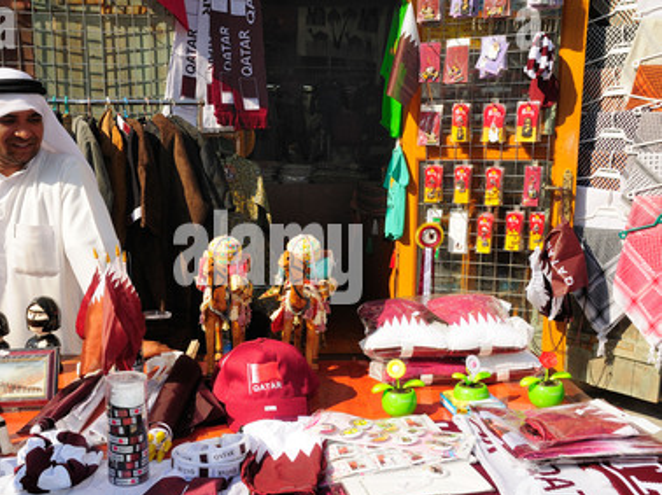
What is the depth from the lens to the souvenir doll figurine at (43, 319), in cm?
243.2
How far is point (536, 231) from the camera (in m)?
3.863
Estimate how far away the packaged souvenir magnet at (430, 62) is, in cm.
382.0
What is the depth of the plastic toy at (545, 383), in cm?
235.9
